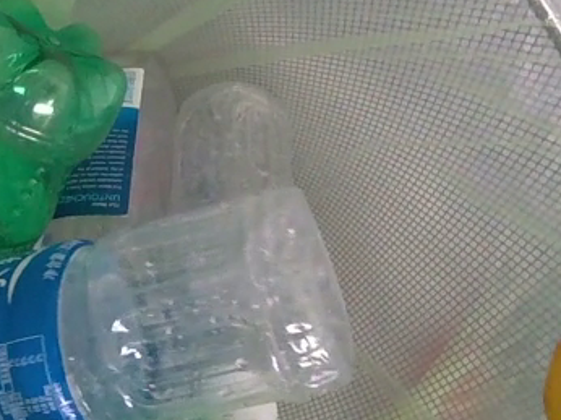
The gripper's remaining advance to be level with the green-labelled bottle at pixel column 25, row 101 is 117 millimetres.
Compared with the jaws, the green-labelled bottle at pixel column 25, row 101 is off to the left.
